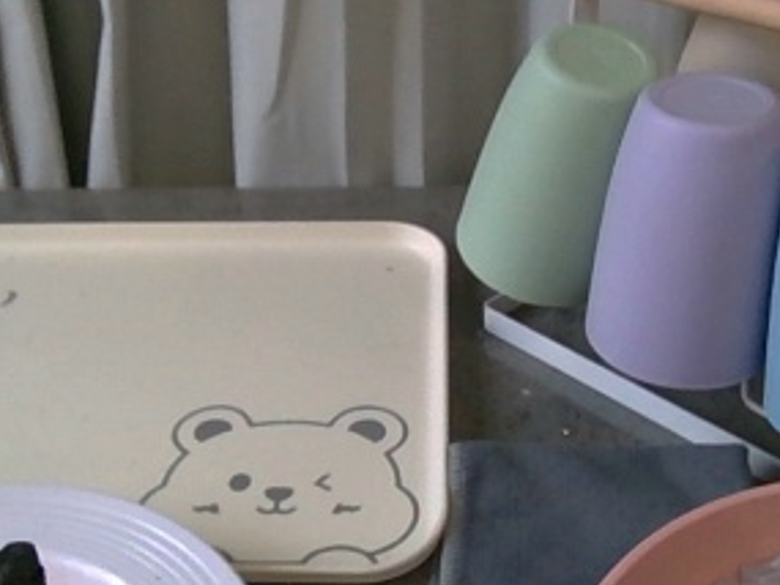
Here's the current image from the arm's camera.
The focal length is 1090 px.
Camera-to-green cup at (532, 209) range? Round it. approx. 0.45 metres
